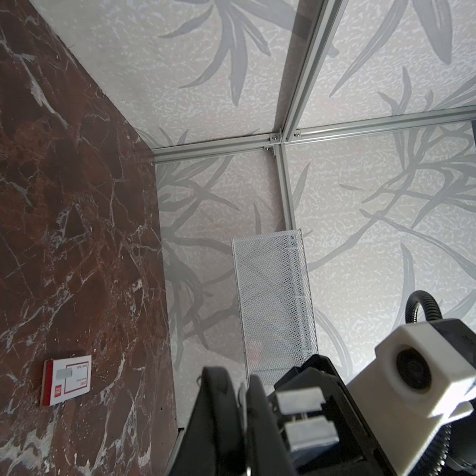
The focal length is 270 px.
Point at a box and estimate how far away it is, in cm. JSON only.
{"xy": [66, 380], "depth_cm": 28.9}
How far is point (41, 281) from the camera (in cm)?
28.4
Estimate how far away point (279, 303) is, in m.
0.720
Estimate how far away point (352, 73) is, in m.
0.572
